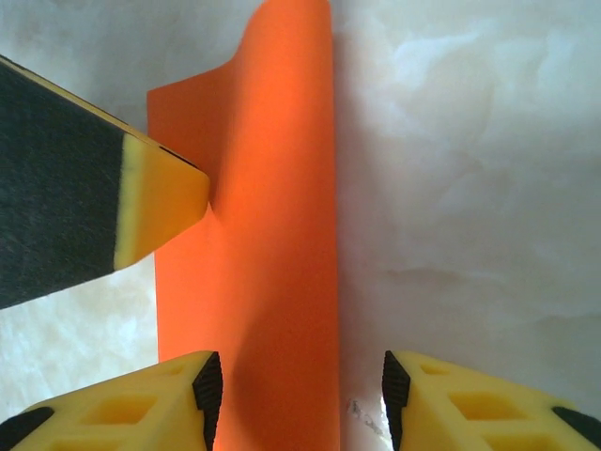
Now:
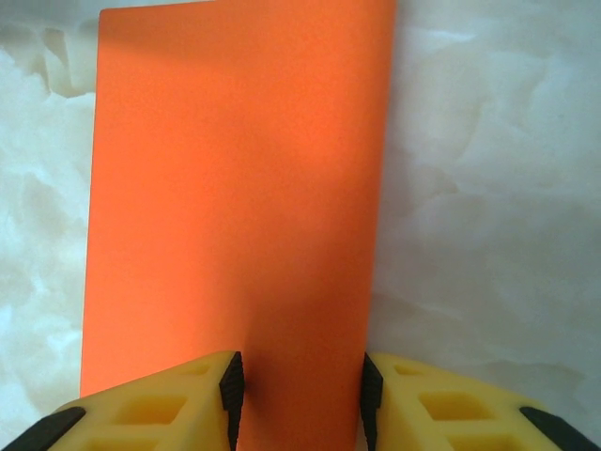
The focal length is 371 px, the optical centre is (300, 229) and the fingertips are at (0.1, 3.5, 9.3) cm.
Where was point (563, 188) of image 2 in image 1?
[583, 147]
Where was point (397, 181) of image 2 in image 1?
[427, 169]
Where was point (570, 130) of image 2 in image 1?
[580, 94]
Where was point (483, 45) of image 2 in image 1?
[485, 41]
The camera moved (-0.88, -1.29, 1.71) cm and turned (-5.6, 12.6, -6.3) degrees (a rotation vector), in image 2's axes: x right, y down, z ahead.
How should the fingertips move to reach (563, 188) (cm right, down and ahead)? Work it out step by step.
Match in image 1: (583, 147)
Lens distortion: small
With the camera's turn undone = (583, 147) rotated by (5.6, -12.6, 6.3) degrees = (483, 146)
Shift in x = 483 - 563 = -80 px
Pixels from centre = 483 - 300 = 183 px
Depth = (focal length · move right - pixels from centre · move ahead) / shift = (371 · (-0.88) - 183 · 1.71) / (-80) = (-326.48 - 312.93) / (-80) = -639.41 / (-80) = 8.0 cm
Right of the camera = (x - centre x) · depth / focal length = (563 - 300) · 8.0 / 371 = 5.7 cm
Down from the camera = (y - centre y) · depth / focal length = (188 - 229) · 8.0 / 371 = -0.9 cm
From the fingertips = (right, down, depth) - fingertips = (5.7, -0.9, 8.0) - (0.1, 3.5, 9.3) = (5.6, -4.4, -1.3) cm
Between the fingers? no
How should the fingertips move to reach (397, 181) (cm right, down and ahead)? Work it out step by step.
Match in image 1: (427, 169)
Lens distortion: small
With the camera's turn undone = (427, 169) rotated by (5.6, -12.6, 6.3) degrees = (350, 145)
Shift in x = 350 - 397 = -47 px
Pixels from centre = 350 - 300 = 50 px
Depth = (focal length · move right - pixels from centre · move ahead) / shift = (371 · (-0.88) - 50 · 1.71) / (-47) = (-326.48 - 85.5) / (-47) = -411.98 / (-47) = 8.8 cm
Right of the camera = (x - centre x) · depth / focal length = (397 - 300) · 8.8 / 371 = 2.3 cm
Down from the camera = (y - centre y) · depth / focal length = (181 - 229) · 8.8 / 371 = -1.1 cm
From the fingertips = (right, down, depth) - fingertips = (2.3, -1.1, 8.8) - (0.1, 3.5, 9.3) = (2.2, -4.6, -0.5) cm
Between the fingers? no
